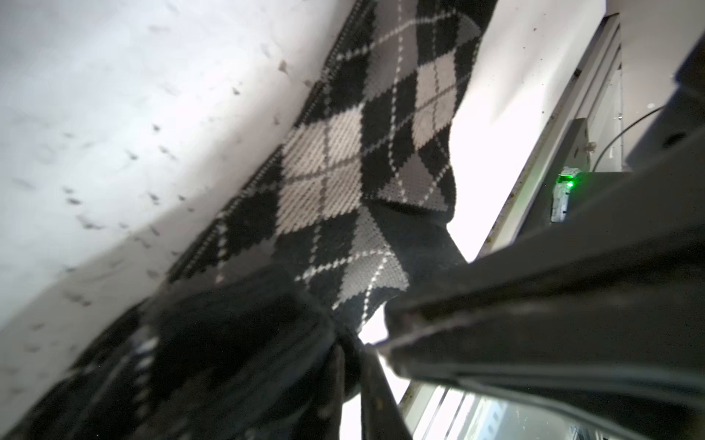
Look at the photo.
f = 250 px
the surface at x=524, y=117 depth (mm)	202
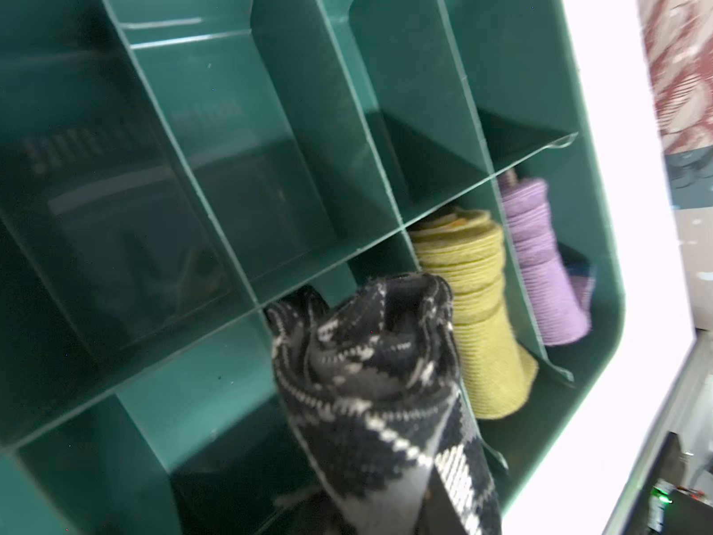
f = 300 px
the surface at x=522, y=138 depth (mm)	174
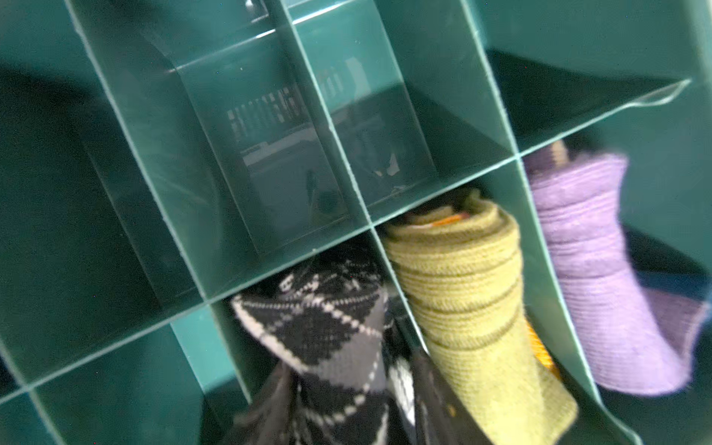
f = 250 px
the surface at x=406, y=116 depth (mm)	153
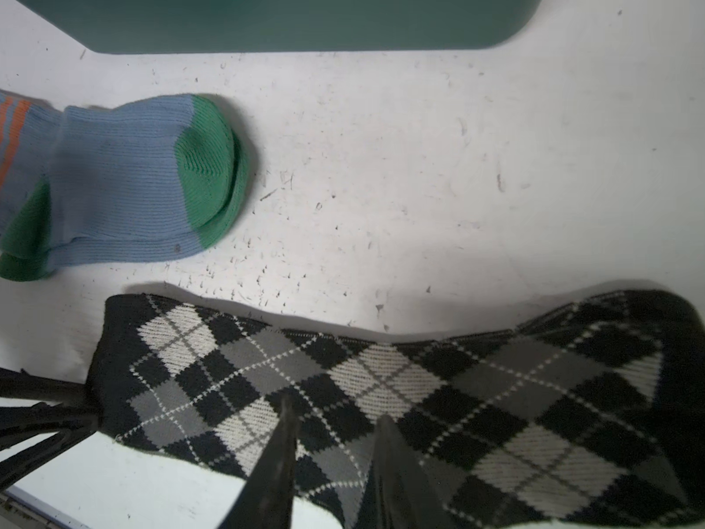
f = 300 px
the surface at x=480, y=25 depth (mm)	137
